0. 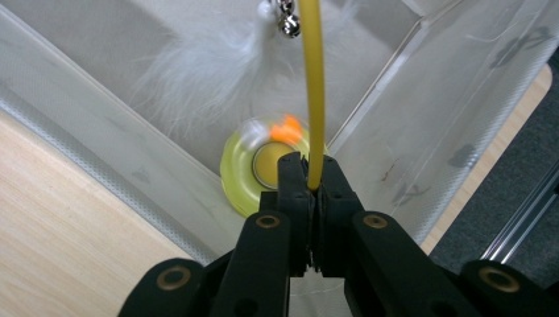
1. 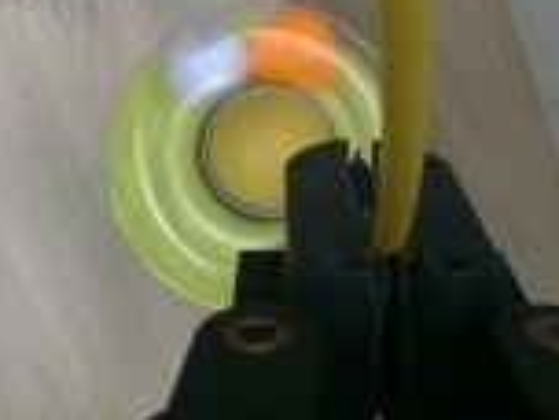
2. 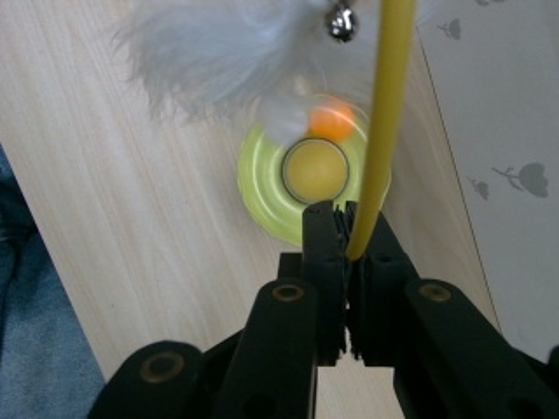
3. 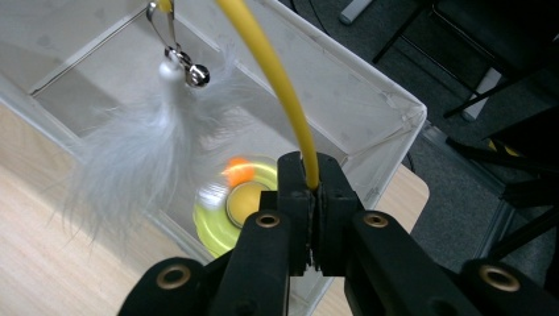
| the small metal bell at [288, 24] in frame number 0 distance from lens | 29 centimetres |
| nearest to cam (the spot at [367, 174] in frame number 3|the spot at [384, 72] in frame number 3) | The spot at [367, 174] in frame number 3 |
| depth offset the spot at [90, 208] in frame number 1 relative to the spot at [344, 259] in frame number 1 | 21 centimetres |
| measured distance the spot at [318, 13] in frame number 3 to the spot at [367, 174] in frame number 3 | 124 centimetres |
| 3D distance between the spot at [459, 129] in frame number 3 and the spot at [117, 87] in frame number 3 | 140 centimetres |
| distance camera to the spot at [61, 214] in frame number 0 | 29 centimetres |
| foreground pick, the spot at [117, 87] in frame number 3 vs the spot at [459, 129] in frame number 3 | The spot at [117, 87] in frame number 3 |
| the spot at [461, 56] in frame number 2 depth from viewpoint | 21 centimetres |
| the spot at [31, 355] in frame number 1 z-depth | 30 centimetres |
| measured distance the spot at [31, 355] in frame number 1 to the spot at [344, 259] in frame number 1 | 24 centimetres |
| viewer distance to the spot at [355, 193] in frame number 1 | 10 centimetres |
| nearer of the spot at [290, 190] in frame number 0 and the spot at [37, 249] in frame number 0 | The spot at [290, 190] in frame number 0 |
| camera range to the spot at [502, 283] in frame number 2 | 25 centimetres |
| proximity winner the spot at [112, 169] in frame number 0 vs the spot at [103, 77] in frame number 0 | The spot at [112, 169] in frame number 0 |
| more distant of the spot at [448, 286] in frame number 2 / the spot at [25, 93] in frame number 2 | The spot at [25, 93] in frame number 2 |
